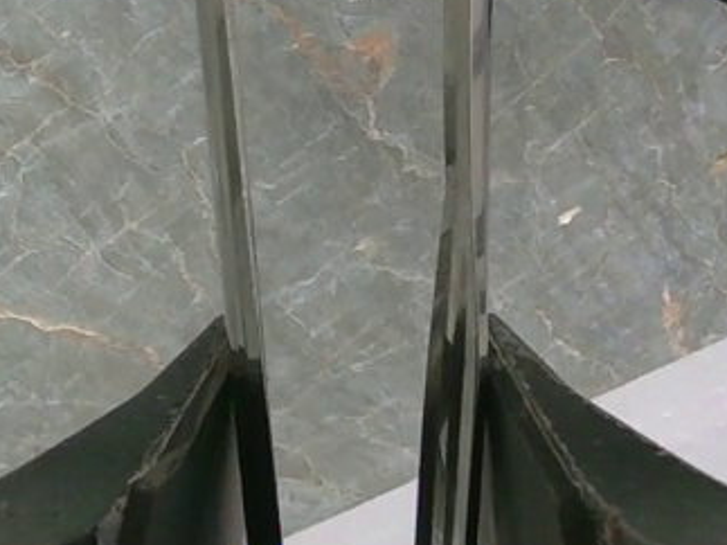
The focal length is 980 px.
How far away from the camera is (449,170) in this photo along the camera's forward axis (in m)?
0.34

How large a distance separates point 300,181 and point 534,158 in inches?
3.42

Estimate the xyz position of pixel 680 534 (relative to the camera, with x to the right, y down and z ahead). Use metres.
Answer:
(0.022, 0.018, 0.067)

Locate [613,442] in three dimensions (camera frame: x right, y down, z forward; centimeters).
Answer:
(2.4, 1.6, 9.3)

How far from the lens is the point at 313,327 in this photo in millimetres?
363

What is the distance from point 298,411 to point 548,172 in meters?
0.14

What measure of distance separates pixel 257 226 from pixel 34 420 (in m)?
0.11

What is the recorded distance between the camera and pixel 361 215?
0.33 metres

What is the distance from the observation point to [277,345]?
36.1 cm

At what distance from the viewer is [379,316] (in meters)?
0.37

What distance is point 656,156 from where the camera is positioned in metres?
0.36

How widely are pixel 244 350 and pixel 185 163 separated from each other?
6.58 inches

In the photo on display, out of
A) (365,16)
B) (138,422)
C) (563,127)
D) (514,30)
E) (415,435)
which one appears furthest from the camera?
(415,435)

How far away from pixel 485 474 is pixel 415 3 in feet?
0.60

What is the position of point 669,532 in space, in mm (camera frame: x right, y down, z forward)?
(21, 18, 68)

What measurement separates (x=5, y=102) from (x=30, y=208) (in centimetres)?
3.7

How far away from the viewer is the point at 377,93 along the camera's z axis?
29.1 centimetres

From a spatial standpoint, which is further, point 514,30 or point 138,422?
point 514,30

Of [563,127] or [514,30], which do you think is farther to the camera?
[563,127]

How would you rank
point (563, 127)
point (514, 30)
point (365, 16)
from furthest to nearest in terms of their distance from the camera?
point (563, 127) → point (514, 30) → point (365, 16)

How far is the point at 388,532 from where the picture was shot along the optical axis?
486 millimetres

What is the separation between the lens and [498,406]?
107mm
